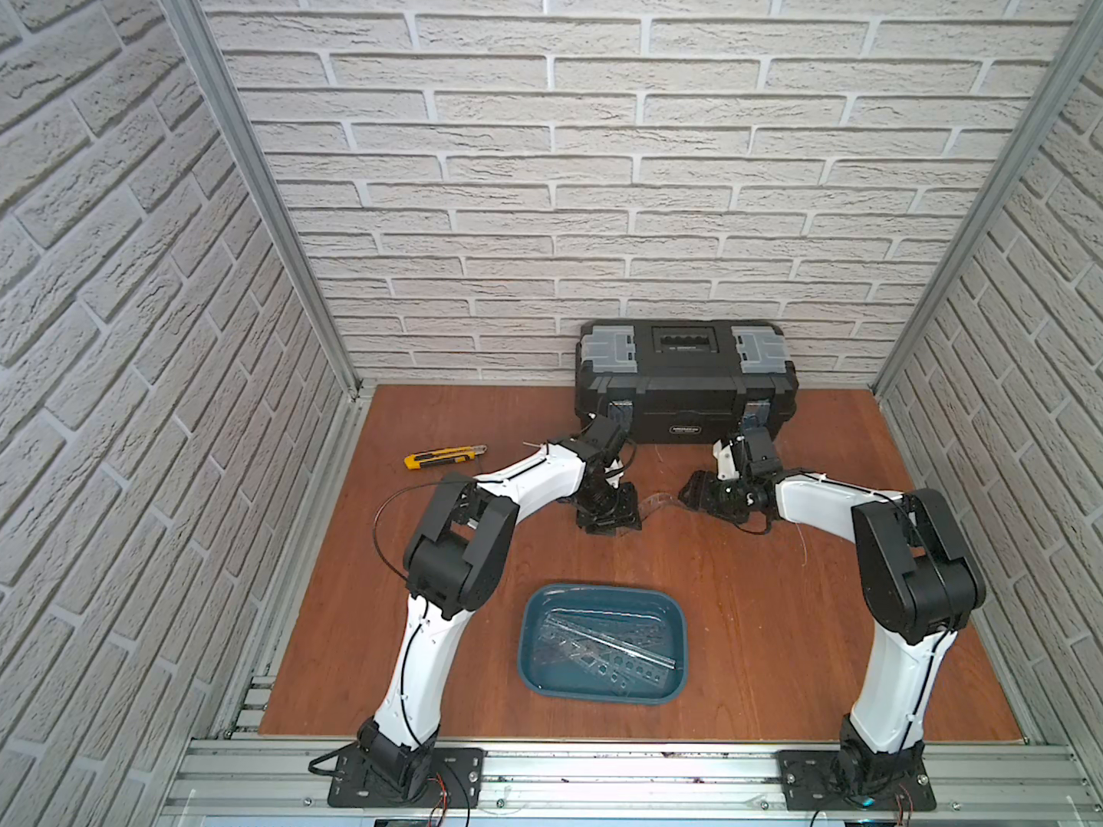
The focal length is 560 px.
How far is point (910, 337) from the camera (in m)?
1.128
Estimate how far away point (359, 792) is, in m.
0.740
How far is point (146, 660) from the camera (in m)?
0.695
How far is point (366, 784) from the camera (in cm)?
74.5
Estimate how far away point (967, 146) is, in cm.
87.4
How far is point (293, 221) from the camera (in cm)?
97.0
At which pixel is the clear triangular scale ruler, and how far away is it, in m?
(615, 662), 0.854 m
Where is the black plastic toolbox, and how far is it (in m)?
(722, 382), 1.007 m
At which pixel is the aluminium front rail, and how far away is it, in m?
(523, 782), 0.769 m
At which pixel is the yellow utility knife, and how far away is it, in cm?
(434, 455), 109.8 cm
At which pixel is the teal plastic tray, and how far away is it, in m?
(578, 641), 0.873 m
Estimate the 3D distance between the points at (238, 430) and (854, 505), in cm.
87.9
